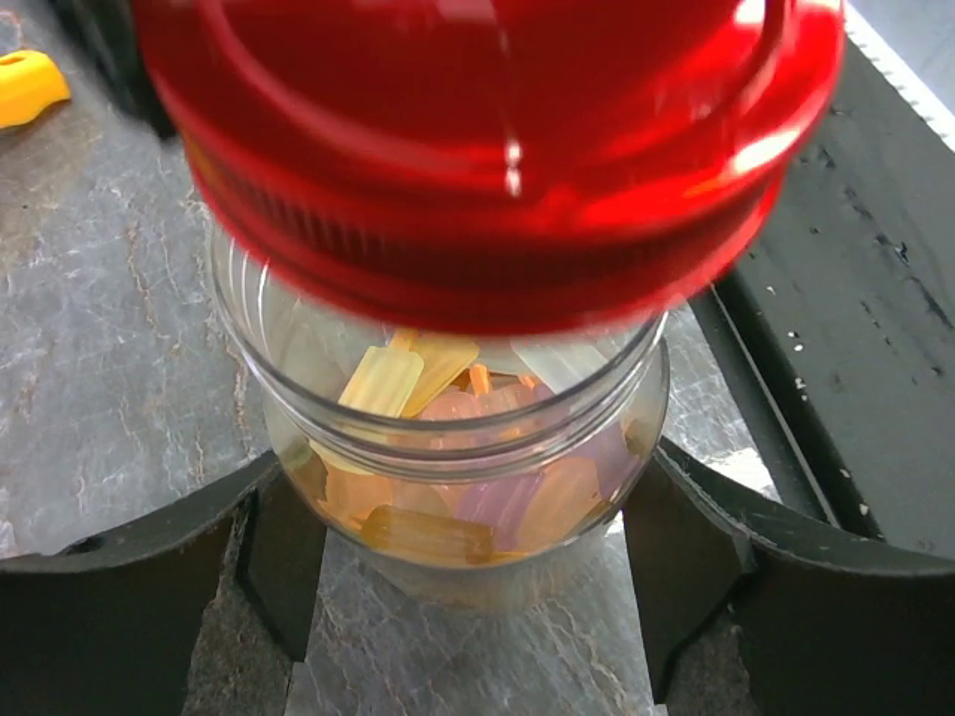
Operator: what depth is the yellow scoop at pixel 32,81 at
Give it in cm.
Robot: Approximately 26.7 cm
Operator: Tell me the distance between the camera and the red lid. Give it in cm.
Robot: Approximately 3.9 cm
Operator: teleop check: sideways distance from claw to the red lid (cm)?
Robot: Left: 0.1 cm
Operator: By how much, and which way, is the yellow scoop at pixel 32,81 off to the side of the gripper (cm)?
Robot: Left: 20.7 cm
